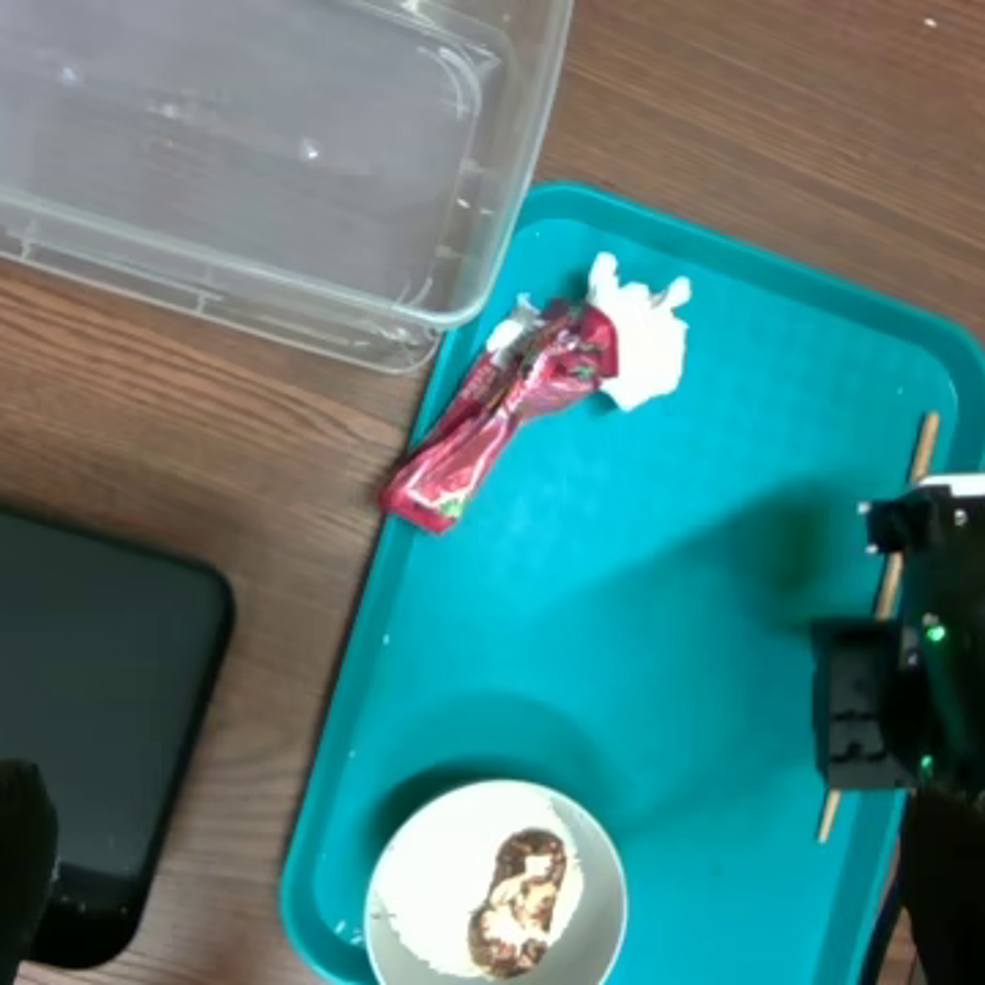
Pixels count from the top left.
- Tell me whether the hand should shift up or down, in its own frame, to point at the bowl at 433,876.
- Down.
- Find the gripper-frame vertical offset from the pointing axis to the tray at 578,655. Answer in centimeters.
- 20.3 cm down.
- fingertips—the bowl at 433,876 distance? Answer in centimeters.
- Roughly 36.5 cm.
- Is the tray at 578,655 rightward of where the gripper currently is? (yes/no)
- yes
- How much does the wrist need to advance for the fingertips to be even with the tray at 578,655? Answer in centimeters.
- 30.6 cm forward.
